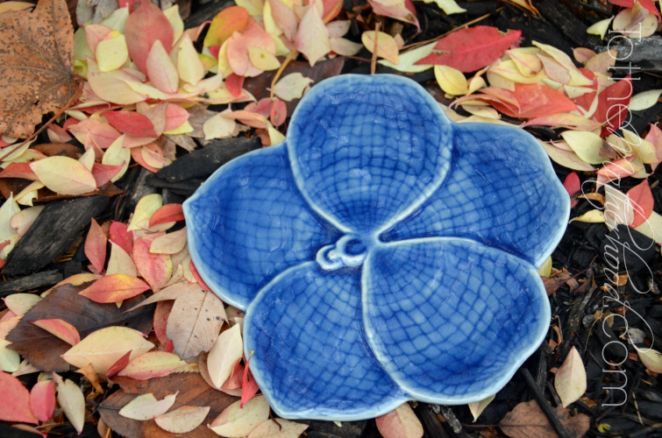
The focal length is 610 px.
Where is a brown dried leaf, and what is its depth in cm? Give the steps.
Pixel: (75, 316)
Edges: (10, 346), (153, 307)
Apparent size = sqrt((153 - 10)^2 + (346 - 307)^2) = 148 px
Actual size: about 7.6 cm
Depth = focal length * actual size / apparent size = 610 * 7.6 / 148 = 31.3 cm
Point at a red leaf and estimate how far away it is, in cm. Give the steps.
Pixel: (472, 48)
Edges: (416, 62), (521, 34)
Apparent size = sqrt((521 - 416)^2 + (62 - 34)^2) = 109 px
Actual size: about 6.4 cm
Depth = focal length * actual size / apparent size = 610 * 6.4 / 109 = 35.8 cm
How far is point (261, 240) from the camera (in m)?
0.314
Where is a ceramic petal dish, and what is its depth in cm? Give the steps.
Pixel: (381, 250)
Edges: (197, 266), (560, 237)
Apparent size = sqrt((560 - 197)^2 + (266 - 237)^2) = 364 px
Actual size: about 18.5 cm
Depth = focal length * actual size / apparent size = 610 * 18.5 / 364 = 31.0 cm
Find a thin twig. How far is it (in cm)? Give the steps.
Pixel: (442, 35)
Edges: (400, 52), (491, 14)
Apparent size = sqrt((491 - 400)^2 + (52 - 14)^2) = 99 px
Actual size: about 6.1 cm
Depth = focal length * actual size / apparent size = 610 * 6.1 / 99 = 37.6 cm
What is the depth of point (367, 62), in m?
0.370
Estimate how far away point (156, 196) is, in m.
0.343
